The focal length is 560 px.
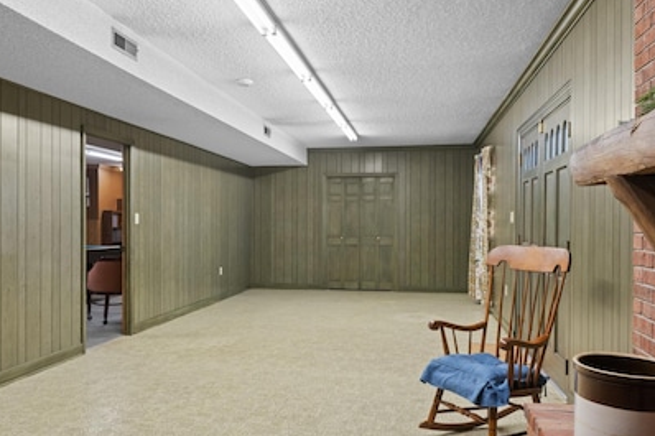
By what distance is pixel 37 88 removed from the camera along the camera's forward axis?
4.08 m

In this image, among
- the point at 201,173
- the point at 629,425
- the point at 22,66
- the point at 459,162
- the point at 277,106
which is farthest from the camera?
the point at 459,162

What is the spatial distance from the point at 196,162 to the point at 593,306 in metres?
5.45

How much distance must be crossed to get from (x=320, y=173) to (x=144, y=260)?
4.16 metres

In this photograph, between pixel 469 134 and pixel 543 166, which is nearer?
pixel 543 166

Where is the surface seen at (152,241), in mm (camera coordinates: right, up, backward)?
(-1969, -258, -6148)

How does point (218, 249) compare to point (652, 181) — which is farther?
point (218, 249)

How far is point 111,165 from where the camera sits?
10.8m

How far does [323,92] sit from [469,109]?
1929 millimetres

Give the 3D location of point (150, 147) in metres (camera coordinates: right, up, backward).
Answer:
(-1.98, 0.79, -6.11)

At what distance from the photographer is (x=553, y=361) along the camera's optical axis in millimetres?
4060

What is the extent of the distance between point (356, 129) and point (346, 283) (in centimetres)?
290

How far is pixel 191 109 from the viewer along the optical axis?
491 cm

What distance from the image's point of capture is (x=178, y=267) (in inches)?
268

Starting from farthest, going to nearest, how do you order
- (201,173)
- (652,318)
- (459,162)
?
(459,162)
(201,173)
(652,318)

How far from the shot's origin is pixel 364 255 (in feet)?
30.8

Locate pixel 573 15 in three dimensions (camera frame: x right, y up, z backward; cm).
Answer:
(146, 121, -340)

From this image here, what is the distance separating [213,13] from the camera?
11.1 feet

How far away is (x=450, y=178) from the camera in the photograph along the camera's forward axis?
30.0 ft

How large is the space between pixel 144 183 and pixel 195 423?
11.5 ft

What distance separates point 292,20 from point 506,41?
1.58 metres

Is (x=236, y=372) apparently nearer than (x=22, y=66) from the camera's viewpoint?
No

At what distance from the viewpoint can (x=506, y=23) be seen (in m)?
3.71
